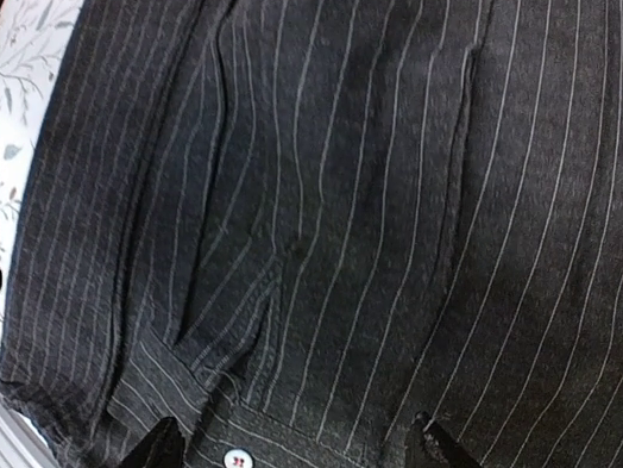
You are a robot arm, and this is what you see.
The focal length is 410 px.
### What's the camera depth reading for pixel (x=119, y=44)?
Approximately 0.181 m

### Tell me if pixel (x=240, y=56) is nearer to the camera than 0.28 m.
Yep

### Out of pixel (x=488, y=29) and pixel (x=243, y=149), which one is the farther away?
Pixel (x=243, y=149)

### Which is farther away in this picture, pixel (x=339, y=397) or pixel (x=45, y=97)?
Pixel (x=45, y=97)

